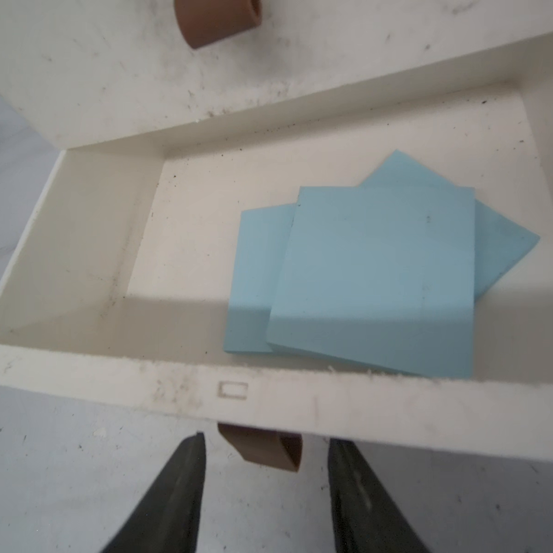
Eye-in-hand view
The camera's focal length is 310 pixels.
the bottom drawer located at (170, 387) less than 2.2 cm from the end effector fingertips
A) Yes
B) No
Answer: B
